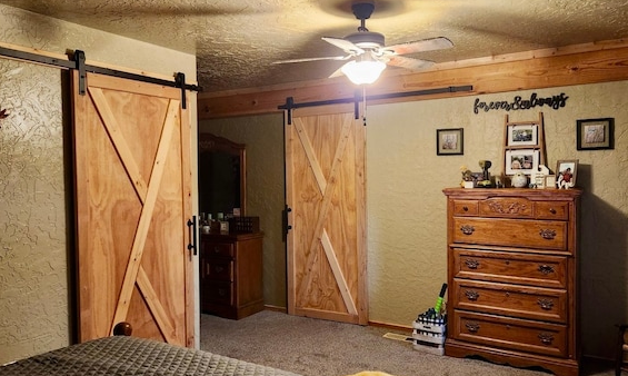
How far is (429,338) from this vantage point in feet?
14.5

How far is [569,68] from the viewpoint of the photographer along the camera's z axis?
4.30m

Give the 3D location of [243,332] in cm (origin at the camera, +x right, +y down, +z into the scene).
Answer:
(-68, 139, 512)

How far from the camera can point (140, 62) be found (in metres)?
3.89

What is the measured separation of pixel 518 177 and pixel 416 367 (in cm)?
169

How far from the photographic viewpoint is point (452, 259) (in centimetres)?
430

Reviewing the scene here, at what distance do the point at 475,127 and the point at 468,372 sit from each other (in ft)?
6.75

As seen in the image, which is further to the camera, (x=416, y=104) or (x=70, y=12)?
(x=416, y=104)

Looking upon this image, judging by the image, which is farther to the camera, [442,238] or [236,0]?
[442,238]

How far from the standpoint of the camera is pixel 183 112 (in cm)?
418

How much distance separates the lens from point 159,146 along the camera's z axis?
3946mm

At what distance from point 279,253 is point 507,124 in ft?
9.02

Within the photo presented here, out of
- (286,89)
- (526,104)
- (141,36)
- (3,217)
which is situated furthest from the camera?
(286,89)

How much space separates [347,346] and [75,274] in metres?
2.37

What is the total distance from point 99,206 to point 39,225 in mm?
413

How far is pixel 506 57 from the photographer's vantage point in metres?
4.56

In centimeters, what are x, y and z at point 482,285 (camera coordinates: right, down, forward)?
(131, 76, 417)

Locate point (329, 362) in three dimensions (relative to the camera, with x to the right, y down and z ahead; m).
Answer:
(0.12, 1.38, 4.23)

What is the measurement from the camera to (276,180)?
19.4 feet

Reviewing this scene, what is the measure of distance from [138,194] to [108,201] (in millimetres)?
258

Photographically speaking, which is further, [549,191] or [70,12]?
[549,191]

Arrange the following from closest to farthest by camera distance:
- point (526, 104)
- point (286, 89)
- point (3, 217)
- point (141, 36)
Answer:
1. point (3, 217)
2. point (141, 36)
3. point (526, 104)
4. point (286, 89)

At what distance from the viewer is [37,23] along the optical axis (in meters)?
3.19
